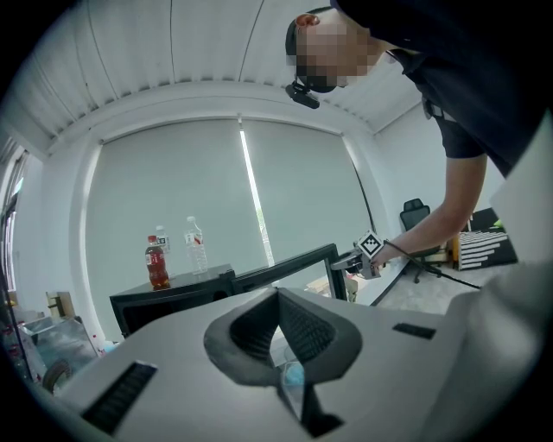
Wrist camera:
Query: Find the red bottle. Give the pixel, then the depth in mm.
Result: column 157, row 263, 325 millimetres
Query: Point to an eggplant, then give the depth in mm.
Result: no eggplant in view
